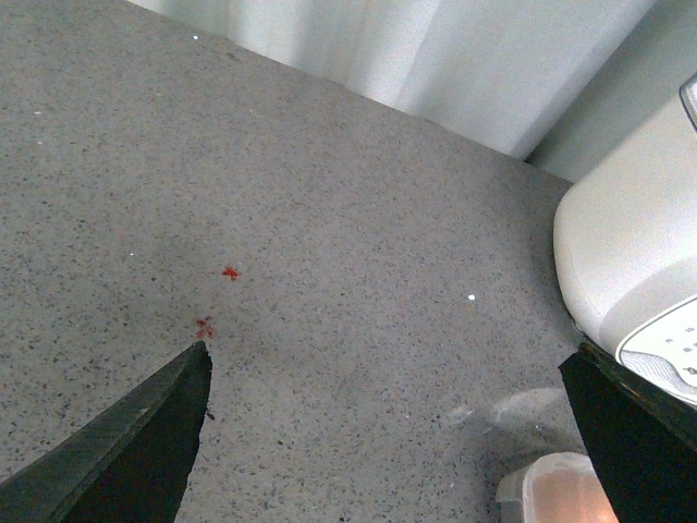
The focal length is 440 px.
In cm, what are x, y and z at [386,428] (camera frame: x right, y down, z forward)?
(2.4, 10.3, 27.8)

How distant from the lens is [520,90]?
465 millimetres

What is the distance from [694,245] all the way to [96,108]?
1.511 ft

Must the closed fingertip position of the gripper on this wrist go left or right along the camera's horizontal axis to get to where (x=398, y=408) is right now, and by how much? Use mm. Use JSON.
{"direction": "right", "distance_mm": 24}

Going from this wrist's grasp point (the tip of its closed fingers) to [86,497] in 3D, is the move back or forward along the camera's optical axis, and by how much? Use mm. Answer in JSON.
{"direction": "back", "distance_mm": 43}

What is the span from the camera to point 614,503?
0.283 ft

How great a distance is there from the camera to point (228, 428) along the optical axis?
0.25 metres

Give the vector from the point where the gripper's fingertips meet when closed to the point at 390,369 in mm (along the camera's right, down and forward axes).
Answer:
(21, 50, 203)

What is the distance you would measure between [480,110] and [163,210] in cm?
36.8

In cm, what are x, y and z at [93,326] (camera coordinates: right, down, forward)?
(-15.1, 3.4, 25.6)

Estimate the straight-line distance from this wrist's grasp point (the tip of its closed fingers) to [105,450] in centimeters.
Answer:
5.9

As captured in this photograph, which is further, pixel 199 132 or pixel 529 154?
pixel 529 154

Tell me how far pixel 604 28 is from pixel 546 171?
0.17 m

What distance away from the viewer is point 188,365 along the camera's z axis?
0.290ft

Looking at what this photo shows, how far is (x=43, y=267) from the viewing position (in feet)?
0.88

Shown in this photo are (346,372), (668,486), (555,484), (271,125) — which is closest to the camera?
(668,486)

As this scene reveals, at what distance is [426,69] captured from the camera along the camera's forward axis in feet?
1.51

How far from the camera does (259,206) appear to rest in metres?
0.36

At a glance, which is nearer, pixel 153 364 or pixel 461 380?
pixel 153 364

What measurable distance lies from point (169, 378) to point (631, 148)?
394mm

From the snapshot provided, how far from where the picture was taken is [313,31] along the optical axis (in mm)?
458

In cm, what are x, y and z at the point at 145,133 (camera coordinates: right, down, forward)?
(-17.1, -11.4, 36.4)

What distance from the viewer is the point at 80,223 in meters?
0.29

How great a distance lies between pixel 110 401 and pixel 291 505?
0.372 feet

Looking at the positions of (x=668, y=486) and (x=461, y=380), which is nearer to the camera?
(x=668, y=486)

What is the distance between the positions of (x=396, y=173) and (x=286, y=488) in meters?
0.32

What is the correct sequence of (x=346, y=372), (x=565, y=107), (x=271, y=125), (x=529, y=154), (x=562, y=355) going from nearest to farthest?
(x=346, y=372) < (x=562, y=355) < (x=271, y=125) < (x=565, y=107) < (x=529, y=154)
